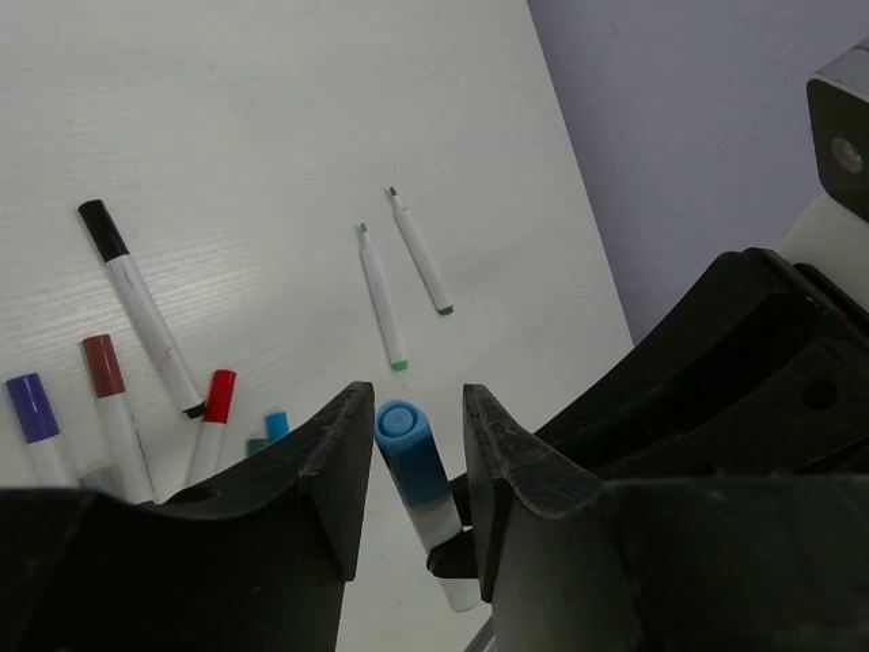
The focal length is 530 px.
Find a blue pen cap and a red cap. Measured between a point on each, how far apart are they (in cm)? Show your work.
Blue pen cap: pixel (402, 431), depth: about 11.8 cm
Red cap: pixel (224, 379), depth: about 29.9 cm
Offset in the image plane: about 11.3 cm
Depth offset = 29.9 - 11.8 = 18.1 cm
Straight-line distance = sqrt(offset in the image plane^2 + depth offset^2) = sqrt(11.3^2 + 18.1^2) = 21.3 cm
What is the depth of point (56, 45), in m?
0.267
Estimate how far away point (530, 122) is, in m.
0.596
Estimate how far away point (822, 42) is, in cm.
52.1
